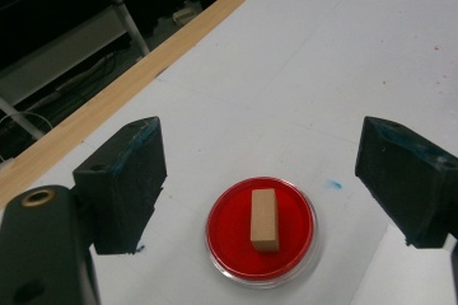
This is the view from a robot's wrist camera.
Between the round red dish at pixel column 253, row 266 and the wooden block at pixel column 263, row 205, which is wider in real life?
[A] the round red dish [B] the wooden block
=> [A] the round red dish
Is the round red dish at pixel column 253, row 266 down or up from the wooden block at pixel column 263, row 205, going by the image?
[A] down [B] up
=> [A] down
